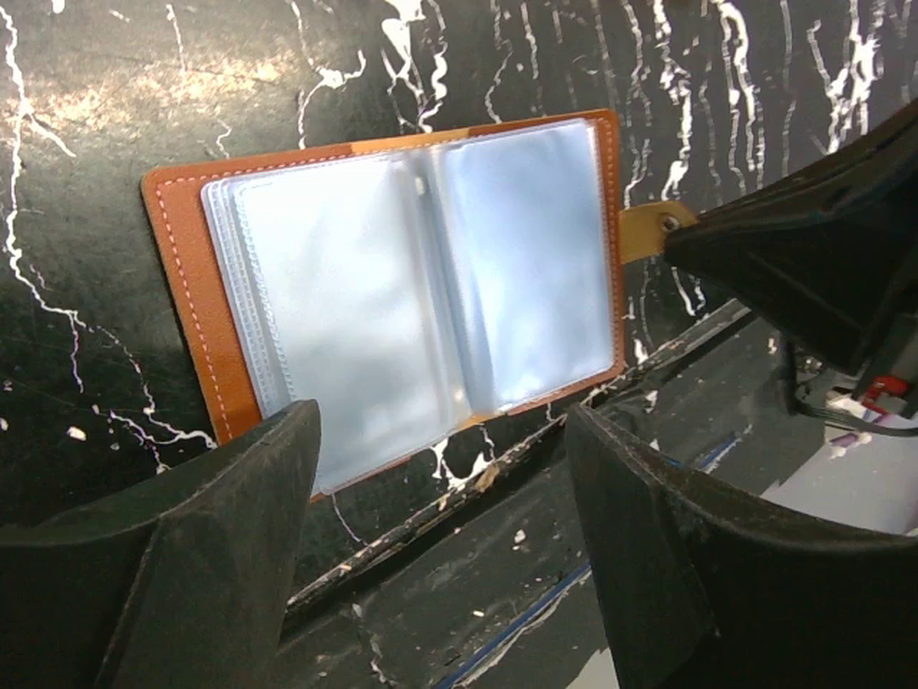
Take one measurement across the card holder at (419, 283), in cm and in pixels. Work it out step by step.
Actual size ≈ 10.1 cm
Opposite edges: (376, 141), (418, 448)
Apparent size = sqrt((418 - 376)^2 + (448 - 141)^2) = 310 px
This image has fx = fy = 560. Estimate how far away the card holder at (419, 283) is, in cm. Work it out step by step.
Depth = focal length * actual size / apparent size = 560 * 10.1 / 310 = 18.2 cm
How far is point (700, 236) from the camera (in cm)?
20.4
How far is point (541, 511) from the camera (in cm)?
25.2
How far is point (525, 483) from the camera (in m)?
0.245
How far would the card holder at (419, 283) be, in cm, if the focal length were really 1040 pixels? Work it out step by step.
Depth = focal length * actual size / apparent size = 1040 * 10.1 / 310 = 33.9 cm
